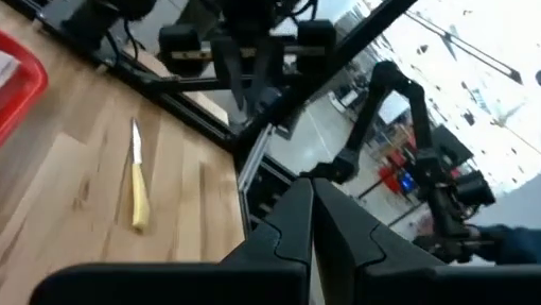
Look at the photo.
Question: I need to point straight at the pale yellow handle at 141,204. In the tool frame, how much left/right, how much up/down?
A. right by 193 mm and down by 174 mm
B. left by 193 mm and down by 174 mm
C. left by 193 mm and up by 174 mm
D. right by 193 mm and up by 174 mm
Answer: B

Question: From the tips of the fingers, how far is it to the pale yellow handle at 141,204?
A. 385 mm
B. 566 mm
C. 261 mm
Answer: A

